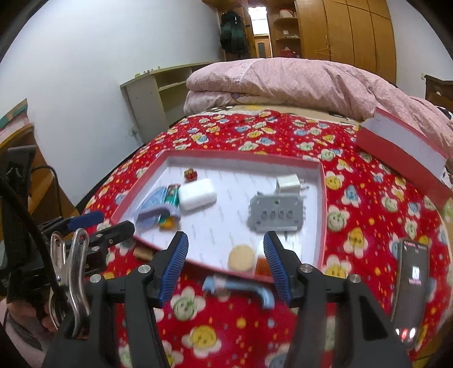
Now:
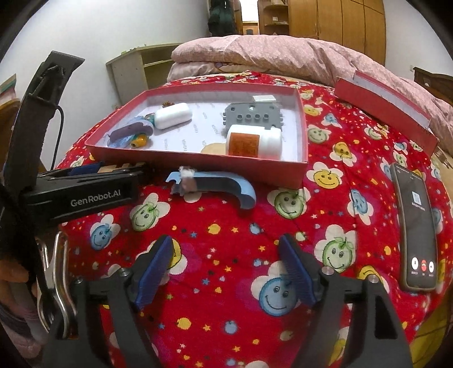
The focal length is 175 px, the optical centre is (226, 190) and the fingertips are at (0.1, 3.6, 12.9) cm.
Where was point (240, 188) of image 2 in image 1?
[263, 300]
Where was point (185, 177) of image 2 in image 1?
[218, 288]
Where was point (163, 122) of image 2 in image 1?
[188, 204]
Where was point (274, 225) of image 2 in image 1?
[287, 320]
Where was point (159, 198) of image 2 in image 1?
[195, 292]
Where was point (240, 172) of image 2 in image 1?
[264, 283]
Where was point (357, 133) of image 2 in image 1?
[374, 211]
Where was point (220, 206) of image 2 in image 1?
[245, 304]
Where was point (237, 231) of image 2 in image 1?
[259, 325]
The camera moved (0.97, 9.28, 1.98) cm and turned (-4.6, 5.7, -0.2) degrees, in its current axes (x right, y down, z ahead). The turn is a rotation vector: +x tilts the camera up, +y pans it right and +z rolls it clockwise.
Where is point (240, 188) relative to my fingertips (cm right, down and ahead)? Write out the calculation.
Match in image 1: (263, 300)
Lens distortion: too large to triangulate
Depth: about 13.2 cm
Right of the camera = (x - centre x) * depth / focal length = (240 - 226) * 13.2 / 175 = 1.1 cm
Down from the camera = (y - centre y) * depth / focal length = (188 - 190) * 13.2 / 175 = -0.2 cm
Offset = (right, down, depth) - fingertips = (1.1, -0.2, 13.2) - (0.1, 3.6, 12.9) = (1.0, -3.8, 0.3) cm
Would closing now pinch that exact spot? no
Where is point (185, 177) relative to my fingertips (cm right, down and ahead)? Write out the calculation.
Match in image 1: (218, 288)
Lens distortion: too large to triangulate
Depth: about 13.7 cm
Right of the camera = (x - centre x) * depth / focal length = (185 - 226) * 13.7 / 175 = -3.2 cm
Down from the camera = (y - centre y) * depth / focal length = (177 - 190) * 13.7 / 175 = -1.0 cm
Offset = (right, down, depth) - fingertips = (-3.2, -1.0, 13.7) - (0.1, 3.6, 12.9) = (-3.3, -4.6, 0.8) cm
Would closing now pinch that exact spot? no
